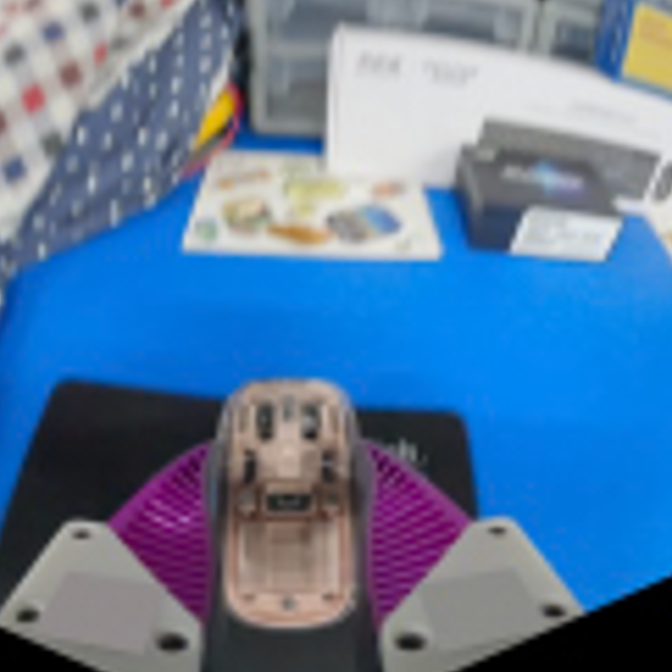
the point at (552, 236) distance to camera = 38.6 cm
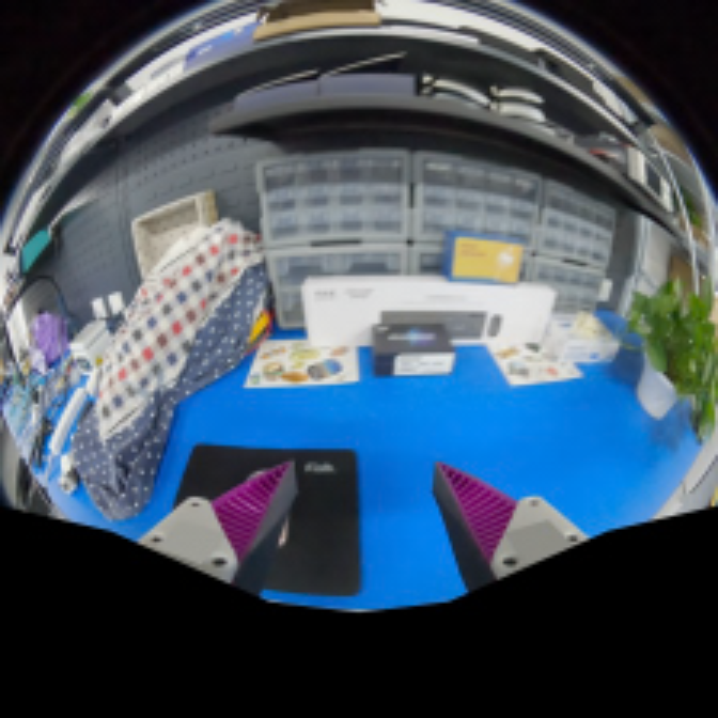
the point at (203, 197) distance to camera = 50.6 cm
